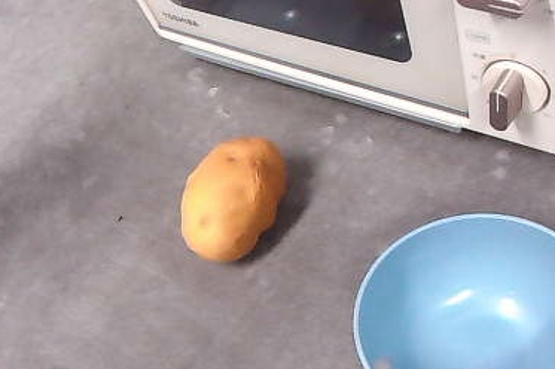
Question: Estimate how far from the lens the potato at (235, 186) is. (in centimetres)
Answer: Approx. 44.3 cm.

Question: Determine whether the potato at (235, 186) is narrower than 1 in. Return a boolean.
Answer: False

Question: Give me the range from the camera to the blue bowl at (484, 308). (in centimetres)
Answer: Approx. 38.9 cm.

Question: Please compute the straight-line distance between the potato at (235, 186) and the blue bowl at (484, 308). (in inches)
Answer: Approx. 6.7 in.

